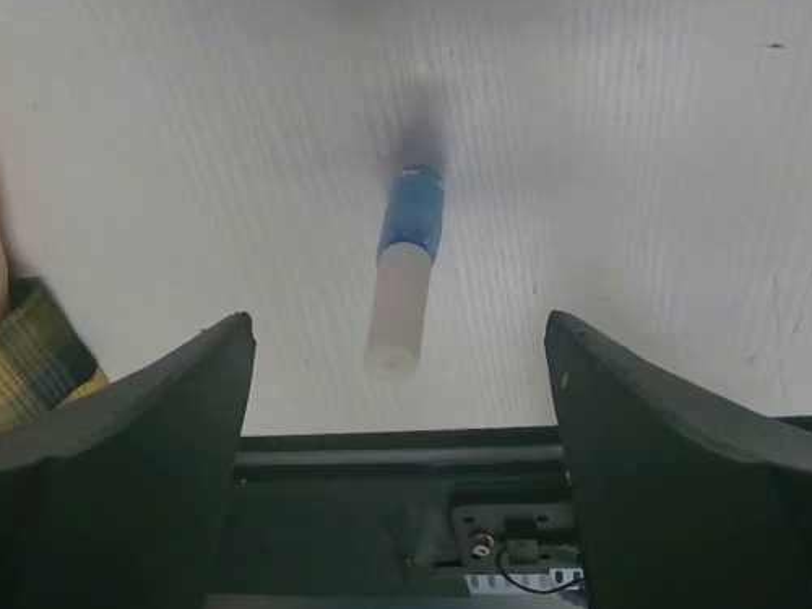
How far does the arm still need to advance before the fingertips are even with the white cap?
35 millimeters
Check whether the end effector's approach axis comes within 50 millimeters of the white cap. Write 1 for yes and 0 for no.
1
